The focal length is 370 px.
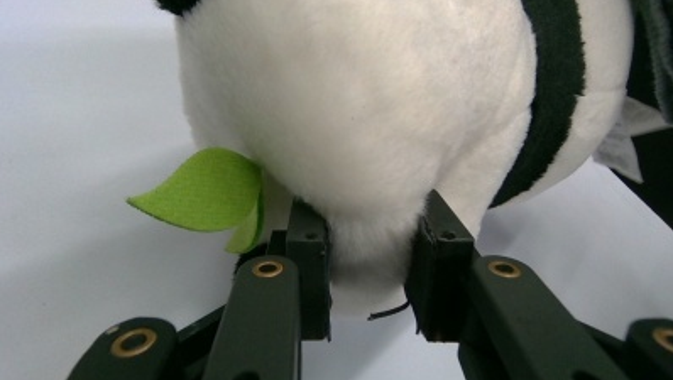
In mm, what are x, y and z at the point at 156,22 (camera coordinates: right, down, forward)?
(-103, -95, 207)

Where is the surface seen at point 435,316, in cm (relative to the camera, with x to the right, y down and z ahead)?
(2.2, 2.8, 8.0)

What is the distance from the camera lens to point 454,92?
0.10 m

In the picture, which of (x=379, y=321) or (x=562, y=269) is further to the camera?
(x=562, y=269)

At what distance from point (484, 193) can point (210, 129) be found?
3.33 inches

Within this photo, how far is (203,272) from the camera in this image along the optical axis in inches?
5.70

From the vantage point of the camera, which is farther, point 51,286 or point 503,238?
point 503,238

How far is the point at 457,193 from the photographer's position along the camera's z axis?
0.11 meters

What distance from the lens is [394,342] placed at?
169mm

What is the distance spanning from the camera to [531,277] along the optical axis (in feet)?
0.22

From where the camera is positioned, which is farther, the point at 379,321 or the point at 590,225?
the point at 590,225

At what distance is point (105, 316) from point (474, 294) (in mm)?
118

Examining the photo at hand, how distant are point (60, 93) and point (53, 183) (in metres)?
0.05

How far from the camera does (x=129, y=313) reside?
125mm

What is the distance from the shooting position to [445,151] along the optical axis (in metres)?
0.09

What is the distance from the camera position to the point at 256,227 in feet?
0.32

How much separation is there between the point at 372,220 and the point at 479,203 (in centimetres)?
5.0

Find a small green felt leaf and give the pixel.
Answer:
(202, 193)
